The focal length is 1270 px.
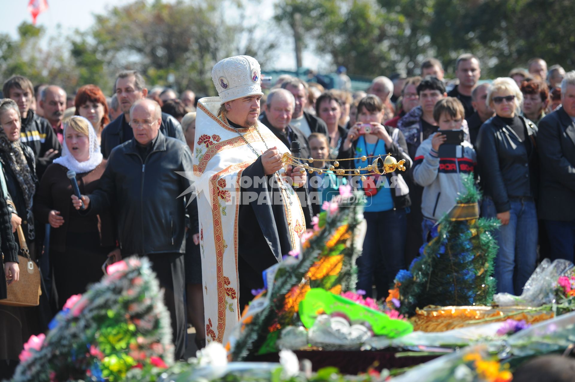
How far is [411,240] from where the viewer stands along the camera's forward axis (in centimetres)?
1283

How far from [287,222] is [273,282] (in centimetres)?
388

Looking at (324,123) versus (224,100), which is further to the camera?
(324,123)

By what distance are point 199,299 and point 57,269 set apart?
5.04 feet

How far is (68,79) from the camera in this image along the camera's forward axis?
69687 mm

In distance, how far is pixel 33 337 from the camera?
4.31m

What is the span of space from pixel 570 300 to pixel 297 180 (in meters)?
3.41

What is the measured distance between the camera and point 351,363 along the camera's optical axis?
4.55 meters

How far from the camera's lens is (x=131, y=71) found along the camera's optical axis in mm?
13867

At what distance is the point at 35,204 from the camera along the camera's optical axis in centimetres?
1107

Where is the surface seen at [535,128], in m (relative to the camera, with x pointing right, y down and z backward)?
(2.47, -0.63, -12.67)

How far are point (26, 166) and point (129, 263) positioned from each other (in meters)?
7.14

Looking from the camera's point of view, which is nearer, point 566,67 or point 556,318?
point 556,318

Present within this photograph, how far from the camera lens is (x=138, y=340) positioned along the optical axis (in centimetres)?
403

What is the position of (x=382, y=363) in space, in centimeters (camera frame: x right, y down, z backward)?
(34, 61, -453)

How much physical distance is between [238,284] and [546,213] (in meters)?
4.78

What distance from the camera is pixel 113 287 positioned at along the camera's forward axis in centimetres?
391

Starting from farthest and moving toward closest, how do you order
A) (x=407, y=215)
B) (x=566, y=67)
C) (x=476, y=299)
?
1. (x=566, y=67)
2. (x=407, y=215)
3. (x=476, y=299)

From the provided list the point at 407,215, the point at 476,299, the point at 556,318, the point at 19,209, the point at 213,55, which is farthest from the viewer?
the point at 213,55

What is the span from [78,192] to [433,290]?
197 inches

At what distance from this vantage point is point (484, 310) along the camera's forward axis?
5.68 meters

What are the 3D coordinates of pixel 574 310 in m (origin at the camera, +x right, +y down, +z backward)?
(1.21, 0.51, -5.37)

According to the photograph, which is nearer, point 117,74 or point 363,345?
point 363,345
